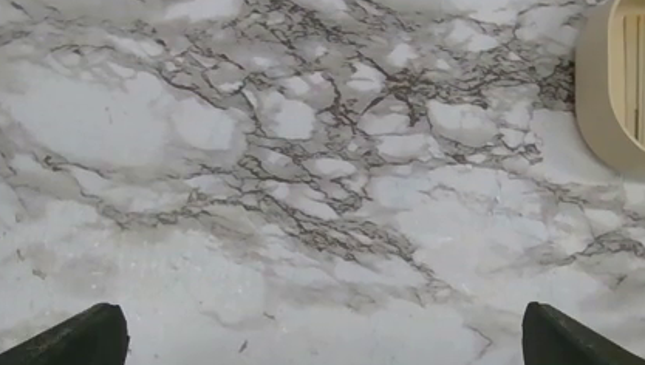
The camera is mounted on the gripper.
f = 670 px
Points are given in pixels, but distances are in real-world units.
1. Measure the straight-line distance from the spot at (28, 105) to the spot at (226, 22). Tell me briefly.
Just about 10.5 cm.
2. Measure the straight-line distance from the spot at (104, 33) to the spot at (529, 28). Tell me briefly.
Just about 22.7 cm.
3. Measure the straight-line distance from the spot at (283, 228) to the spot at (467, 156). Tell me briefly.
Just about 10.6 cm.
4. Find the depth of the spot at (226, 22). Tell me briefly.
Around 35.4 cm.
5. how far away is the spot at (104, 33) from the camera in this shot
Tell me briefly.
The camera is 34.5 cm from the spot at (104, 33).
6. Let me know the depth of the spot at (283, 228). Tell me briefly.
Looks like 33.9 cm.
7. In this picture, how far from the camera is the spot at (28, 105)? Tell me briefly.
Approximately 33.4 cm.
